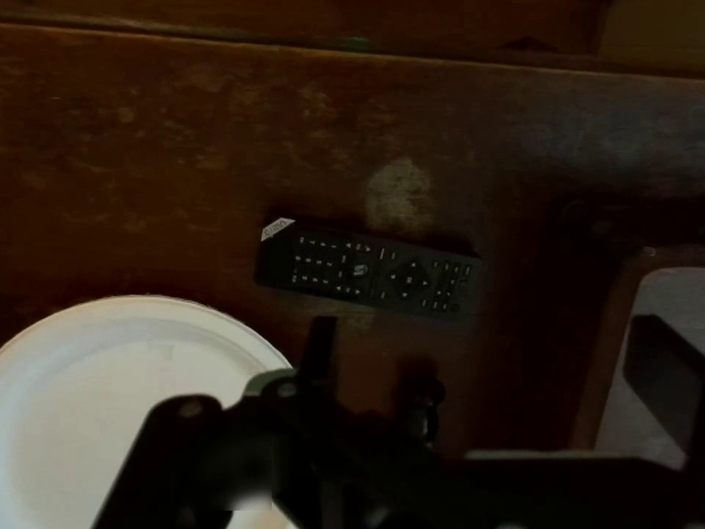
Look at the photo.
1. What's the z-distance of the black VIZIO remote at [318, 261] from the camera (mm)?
386 mm.
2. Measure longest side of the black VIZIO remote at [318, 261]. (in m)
0.161 m.
